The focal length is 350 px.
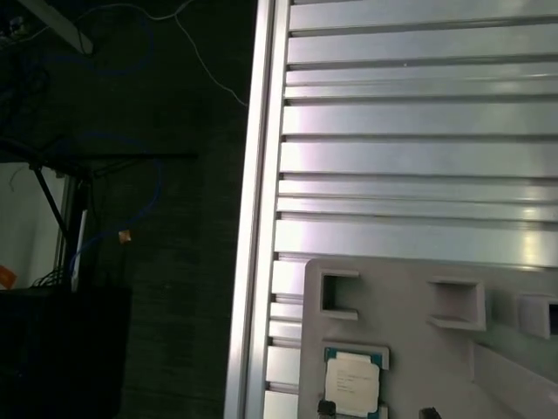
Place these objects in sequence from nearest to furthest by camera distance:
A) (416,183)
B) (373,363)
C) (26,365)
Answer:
(373,363) < (416,183) < (26,365)

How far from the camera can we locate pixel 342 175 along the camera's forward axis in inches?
12.93

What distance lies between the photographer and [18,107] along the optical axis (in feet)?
4.43

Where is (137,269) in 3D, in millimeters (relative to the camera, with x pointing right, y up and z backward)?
(-484, -189, -1170)

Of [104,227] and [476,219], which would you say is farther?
[104,227]

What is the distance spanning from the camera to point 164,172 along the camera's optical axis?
1.21 metres

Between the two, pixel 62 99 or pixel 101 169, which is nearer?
pixel 101 169

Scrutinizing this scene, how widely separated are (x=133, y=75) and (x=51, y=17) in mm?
347

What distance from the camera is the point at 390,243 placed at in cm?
31.7

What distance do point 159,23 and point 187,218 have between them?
78.5cm

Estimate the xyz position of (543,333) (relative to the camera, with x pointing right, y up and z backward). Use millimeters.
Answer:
(191, -87, -247)

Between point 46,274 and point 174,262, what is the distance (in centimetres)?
43.2

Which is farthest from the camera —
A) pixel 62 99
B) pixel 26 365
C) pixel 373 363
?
pixel 62 99

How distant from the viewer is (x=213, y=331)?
3.656ft

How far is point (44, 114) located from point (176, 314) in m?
0.94

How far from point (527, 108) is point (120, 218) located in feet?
3.89

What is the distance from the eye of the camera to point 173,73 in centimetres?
128.1

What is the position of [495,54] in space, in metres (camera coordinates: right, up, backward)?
(0.206, 0.151, -0.325)

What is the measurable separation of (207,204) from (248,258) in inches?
34.67

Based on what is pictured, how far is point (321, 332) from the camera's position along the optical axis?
309 mm

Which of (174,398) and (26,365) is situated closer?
(26,365)

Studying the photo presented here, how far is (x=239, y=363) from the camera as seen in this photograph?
321 millimetres

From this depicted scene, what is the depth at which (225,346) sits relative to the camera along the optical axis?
3.609ft
